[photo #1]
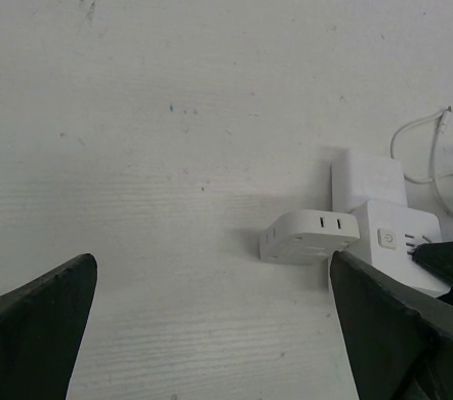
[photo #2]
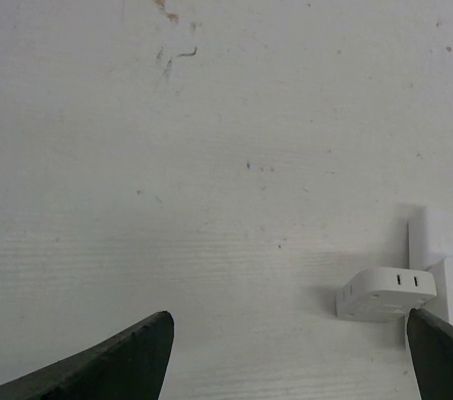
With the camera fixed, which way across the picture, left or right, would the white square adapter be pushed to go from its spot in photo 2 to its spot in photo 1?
left

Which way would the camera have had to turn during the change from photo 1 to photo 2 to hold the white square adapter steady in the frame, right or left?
right

